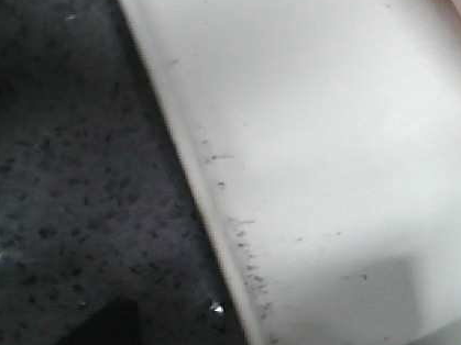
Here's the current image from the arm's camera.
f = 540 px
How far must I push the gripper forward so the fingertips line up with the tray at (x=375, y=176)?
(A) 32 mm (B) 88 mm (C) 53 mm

(A)

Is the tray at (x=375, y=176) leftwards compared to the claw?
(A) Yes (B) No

(B)

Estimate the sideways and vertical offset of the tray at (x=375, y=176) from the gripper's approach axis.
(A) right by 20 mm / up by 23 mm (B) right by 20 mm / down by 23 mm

(A)

